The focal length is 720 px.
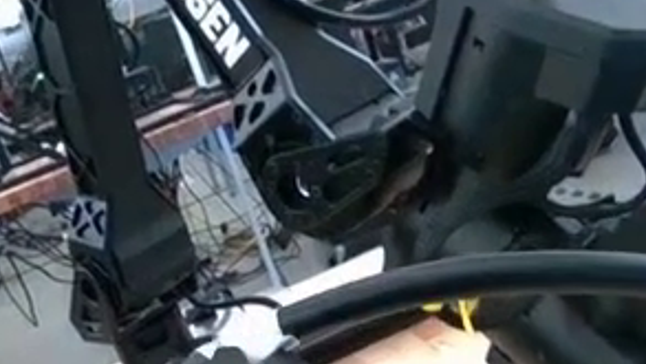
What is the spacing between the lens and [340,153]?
0.297 metres

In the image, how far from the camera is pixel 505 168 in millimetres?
275

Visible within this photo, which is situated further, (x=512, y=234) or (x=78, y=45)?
(x=78, y=45)

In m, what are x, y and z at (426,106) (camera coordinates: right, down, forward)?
(0.038, -0.028, 0.288)

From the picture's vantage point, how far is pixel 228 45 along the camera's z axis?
1.107 ft

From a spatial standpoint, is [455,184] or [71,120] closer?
[455,184]

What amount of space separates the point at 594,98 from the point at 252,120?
0.143 meters

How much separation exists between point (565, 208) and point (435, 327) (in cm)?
26.8

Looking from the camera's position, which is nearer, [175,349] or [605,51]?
[605,51]

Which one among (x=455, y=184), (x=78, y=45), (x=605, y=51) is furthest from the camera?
(x=78, y=45)

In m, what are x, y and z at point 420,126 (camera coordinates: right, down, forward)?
(0.035, -0.020, 0.288)

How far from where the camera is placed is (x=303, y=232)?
1.057ft

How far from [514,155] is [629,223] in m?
0.049

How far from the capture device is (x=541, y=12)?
249mm

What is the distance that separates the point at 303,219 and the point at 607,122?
12.3 cm

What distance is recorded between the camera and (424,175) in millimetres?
298

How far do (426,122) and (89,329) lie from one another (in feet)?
1.029

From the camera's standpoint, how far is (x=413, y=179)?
0.983 feet

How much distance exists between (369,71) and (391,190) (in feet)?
0.229

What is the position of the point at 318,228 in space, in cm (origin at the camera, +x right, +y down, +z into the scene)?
(-0.3, 2.0, 31.9)

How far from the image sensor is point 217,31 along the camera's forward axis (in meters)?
0.339

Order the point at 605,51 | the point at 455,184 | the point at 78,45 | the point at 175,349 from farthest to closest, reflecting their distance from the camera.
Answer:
the point at 175,349 → the point at 78,45 → the point at 455,184 → the point at 605,51

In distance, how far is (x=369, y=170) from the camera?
0.293 m
